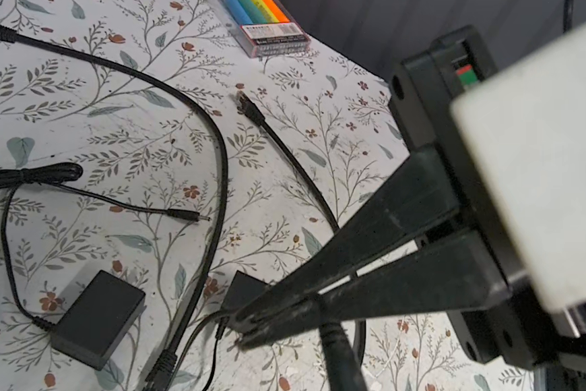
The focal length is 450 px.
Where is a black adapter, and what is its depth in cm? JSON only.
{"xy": [89, 328], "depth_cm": 28.8}
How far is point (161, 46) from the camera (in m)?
0.511
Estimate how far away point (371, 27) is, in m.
0.672
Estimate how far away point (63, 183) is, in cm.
36.6
